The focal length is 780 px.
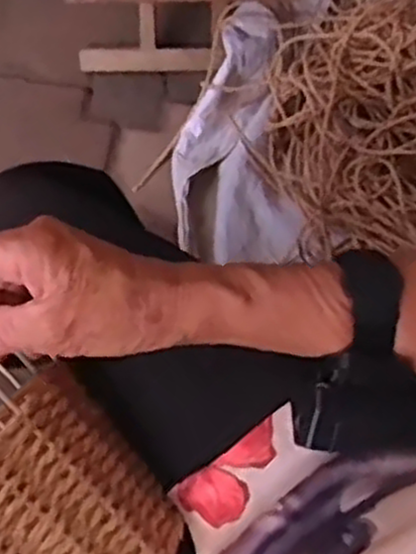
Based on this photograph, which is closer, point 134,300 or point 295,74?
point 134,300

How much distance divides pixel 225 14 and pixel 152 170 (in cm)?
24.3

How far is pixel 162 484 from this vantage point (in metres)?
0.440

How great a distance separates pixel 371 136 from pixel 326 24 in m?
0.186

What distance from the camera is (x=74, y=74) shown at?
1.118m

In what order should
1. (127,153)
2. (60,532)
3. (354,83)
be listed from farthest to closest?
(127,153), (354,83), (60,532)

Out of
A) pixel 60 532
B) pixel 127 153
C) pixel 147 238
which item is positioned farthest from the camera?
pixel 127 153

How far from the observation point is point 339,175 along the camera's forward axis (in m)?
0.981

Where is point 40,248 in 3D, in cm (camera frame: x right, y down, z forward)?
(-7.9, -1.3, 37.1)

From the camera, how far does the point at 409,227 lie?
0.936m

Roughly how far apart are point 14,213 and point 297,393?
0.213m

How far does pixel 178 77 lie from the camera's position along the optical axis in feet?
3.556

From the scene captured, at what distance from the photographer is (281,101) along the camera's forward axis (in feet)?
3.253

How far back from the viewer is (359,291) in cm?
39.3

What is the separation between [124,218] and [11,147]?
58.4 centimetres

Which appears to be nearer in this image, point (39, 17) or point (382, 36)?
point (382, 36)

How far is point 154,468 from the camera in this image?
0.444 m

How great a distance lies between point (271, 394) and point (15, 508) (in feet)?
0.452

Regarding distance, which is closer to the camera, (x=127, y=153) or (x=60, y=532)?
(x=60, y=532)

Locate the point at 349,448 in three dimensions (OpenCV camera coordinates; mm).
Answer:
(68, 82, 393)

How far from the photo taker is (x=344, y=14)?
1.017 metres

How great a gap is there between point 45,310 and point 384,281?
0.547ft

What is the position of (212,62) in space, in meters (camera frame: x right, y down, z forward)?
(0.007, -0.302, 1.076)
